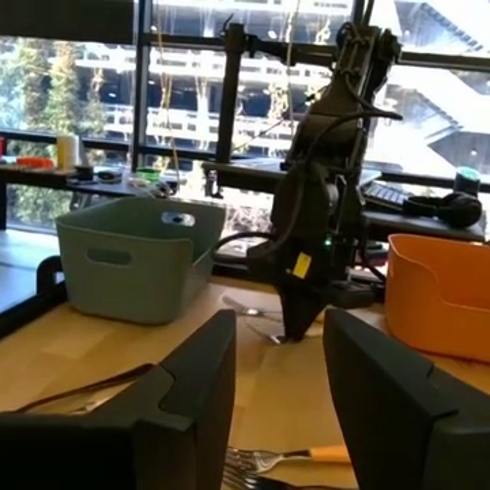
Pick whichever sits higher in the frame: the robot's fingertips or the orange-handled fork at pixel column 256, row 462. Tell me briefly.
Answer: In the frame, the robot's fingertips appear higher than the orange-handled fork at pixel column 256, row 462.
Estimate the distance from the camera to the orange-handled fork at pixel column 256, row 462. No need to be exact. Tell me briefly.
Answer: 35 centimeters or so.
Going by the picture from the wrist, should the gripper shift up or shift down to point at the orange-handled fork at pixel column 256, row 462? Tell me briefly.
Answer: Down, in the camera frame.
